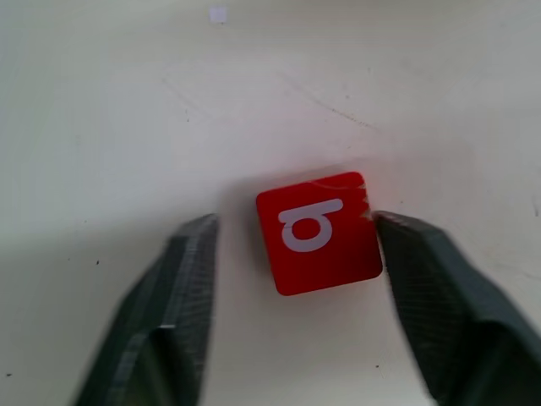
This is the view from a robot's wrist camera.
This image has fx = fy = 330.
estimated depth of pixel (268, 112) ... 0.100 m
depth reading for pixel (341, 194) ... 0.093 m
pixel (360, 176) observed depth ... 0.093 m
estimated depth of pixel (226, 198) ... 0.100 m
pixel (204, 112) camera range ... 0.100 m
camera range to pixel (204, 86) ... 0.100 m
pixel (460, 112) camera depth ... 0.097 m
